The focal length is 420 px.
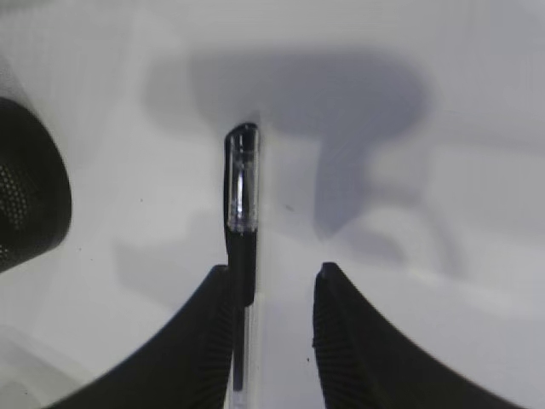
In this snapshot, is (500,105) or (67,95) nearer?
(500,105)

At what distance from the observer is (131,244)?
18.9 cm

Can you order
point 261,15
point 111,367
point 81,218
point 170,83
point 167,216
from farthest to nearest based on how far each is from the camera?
point 111,367 → point 81,218 → point 167,216 → point 170,83 → point 261,15

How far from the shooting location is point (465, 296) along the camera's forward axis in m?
0.125

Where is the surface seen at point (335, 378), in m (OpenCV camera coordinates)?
(0.013, 0.041, 0.090)

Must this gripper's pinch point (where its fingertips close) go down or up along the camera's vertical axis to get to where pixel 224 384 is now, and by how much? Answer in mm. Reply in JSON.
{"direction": "down", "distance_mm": 23}

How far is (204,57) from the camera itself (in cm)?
14.2

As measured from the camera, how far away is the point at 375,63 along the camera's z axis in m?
0.117

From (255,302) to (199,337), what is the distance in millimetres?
86

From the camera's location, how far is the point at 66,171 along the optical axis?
194mm

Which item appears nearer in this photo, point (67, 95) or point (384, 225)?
point (384, 225)

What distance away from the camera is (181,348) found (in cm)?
7.6

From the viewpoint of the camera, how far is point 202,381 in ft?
0.246

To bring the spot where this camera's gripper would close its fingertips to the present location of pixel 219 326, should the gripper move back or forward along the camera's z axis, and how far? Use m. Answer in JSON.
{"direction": "back", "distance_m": 0.027}

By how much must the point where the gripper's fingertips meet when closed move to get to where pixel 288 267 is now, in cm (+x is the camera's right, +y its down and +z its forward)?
(0.6, 0.3, 3.1)

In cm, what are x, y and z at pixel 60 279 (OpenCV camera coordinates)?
(-11.3, 4.8, 22.4)

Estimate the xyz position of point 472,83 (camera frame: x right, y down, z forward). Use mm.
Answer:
(50, -26, 107)

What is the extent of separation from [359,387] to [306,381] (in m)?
0.106

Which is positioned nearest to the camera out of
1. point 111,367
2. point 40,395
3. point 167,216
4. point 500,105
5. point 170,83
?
point 500,105

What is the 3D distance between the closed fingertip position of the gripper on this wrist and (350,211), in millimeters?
34

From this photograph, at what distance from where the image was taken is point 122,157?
6.87 inches

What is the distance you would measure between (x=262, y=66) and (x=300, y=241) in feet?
0.197

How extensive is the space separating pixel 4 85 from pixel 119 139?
0.072 m

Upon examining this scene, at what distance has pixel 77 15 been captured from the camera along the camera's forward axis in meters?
0.163

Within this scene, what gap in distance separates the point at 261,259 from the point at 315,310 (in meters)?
0.048

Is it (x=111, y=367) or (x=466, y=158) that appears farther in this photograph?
(x=111, y=367)

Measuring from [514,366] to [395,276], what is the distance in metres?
0.042
